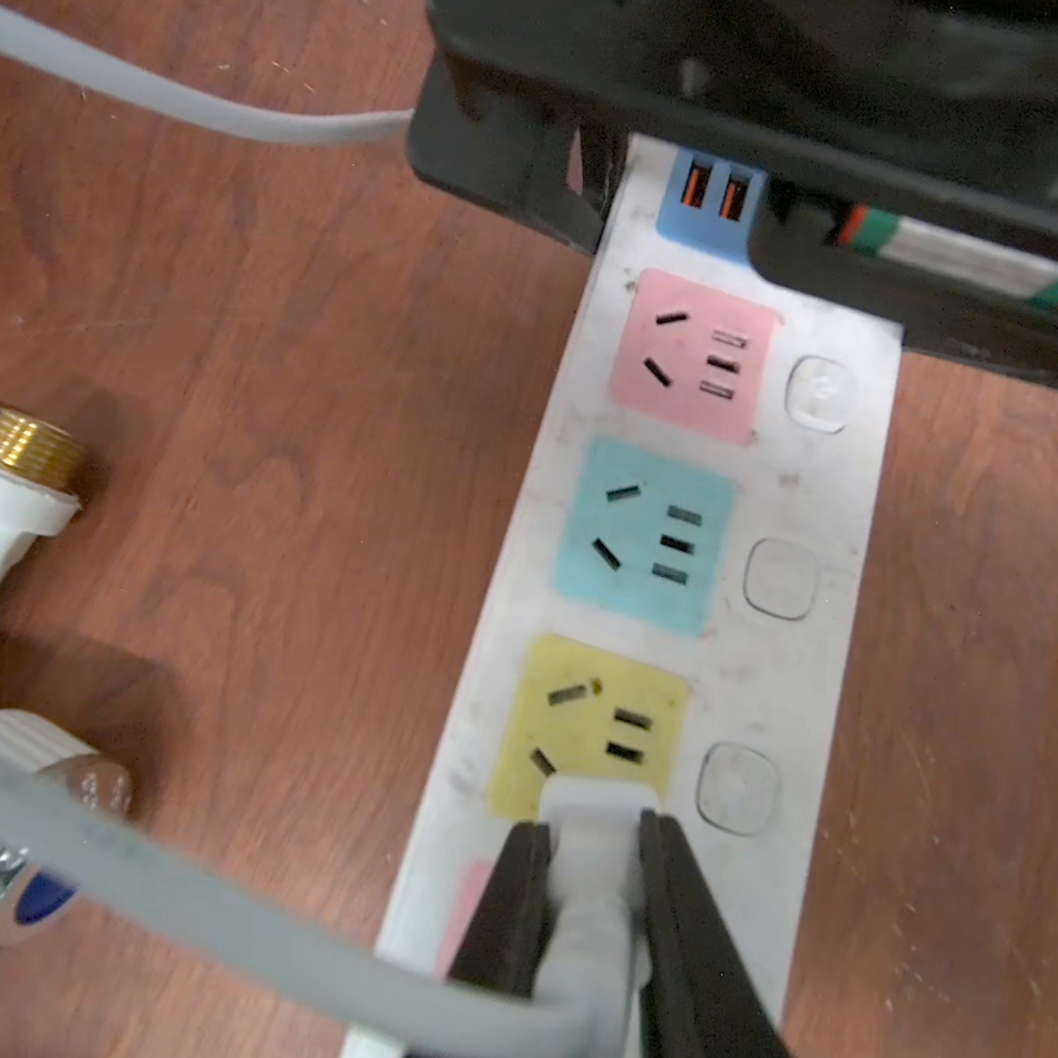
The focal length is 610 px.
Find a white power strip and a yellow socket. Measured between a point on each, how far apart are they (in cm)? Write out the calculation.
White power strip: at (811, 505), depth ≈ 12.6 cm
Yellow socket: at (592, 721), depth ≈ 11.6 cm
Offset across the image ≈ 5.9 cm
Depth offset = 12.6 - 11.6 = 1.0 cm
Total distance = √(offset across the image² + depth offset²) = √(5.9² + 1.0²) = 6.0 cm
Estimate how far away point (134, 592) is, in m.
0.146
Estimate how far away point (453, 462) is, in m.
0.160
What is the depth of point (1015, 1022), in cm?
14.5
